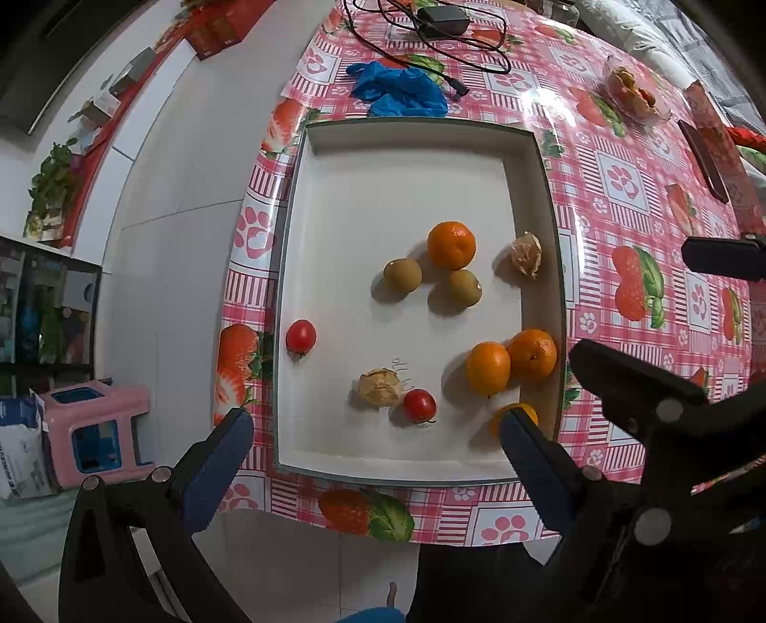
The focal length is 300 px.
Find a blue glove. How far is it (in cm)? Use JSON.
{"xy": [408, 91], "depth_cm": 22.8}
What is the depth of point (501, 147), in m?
0.218
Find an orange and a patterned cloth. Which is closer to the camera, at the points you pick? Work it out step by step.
Orange: at (450, 245), depth: about 19.3 cm
Patterned cloth: at (594, 163), depth: about 21.5 cm
Compare the depths: 19.3 < 21.5
Closer: orange
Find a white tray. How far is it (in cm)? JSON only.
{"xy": [373, 184], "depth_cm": 23.5}
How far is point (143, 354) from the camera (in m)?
0.855
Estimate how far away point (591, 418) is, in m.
0.199
